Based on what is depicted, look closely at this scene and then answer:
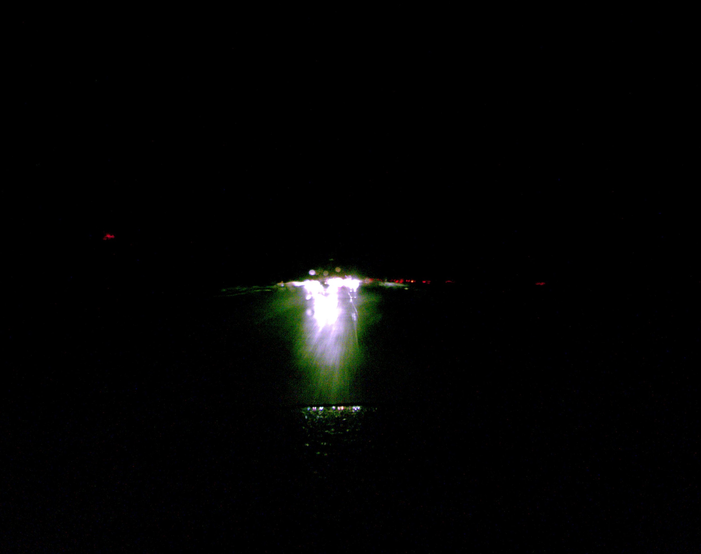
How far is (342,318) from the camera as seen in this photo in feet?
34.7

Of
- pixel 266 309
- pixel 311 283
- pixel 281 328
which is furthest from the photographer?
pixel 311 283

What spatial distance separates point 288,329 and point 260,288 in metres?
42.1

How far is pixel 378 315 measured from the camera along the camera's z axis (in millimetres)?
11105

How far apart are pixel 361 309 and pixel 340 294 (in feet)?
41.9

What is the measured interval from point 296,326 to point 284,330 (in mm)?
817

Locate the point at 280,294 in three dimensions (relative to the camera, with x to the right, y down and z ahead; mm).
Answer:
(-8367, 1779, 28685)

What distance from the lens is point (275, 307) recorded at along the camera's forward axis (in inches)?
607

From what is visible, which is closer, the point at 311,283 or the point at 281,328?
the point at 281,328

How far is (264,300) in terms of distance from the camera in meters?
21.4

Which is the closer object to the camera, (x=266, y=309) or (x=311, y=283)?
(x=266, y=309)

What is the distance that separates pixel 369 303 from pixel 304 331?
889cm

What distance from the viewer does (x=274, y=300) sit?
20.7 metres

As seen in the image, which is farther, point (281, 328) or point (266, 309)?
point (266, 309)

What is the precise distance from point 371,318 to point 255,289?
128 ft

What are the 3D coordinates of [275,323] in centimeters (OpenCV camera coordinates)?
(-309, 176, 997)

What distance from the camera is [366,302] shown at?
16.7 meters

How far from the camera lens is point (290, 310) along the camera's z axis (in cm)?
1395

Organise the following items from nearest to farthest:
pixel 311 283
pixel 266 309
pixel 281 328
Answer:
1. pixel 281 328
2. pixel 266 309
3. pixel 311 283

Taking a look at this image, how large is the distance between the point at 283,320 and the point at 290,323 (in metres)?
1.03

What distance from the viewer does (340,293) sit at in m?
28.7

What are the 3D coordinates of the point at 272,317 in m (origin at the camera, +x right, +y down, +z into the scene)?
(-3.72, 1.75, 11.49)

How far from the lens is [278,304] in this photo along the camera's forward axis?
17.7 meters
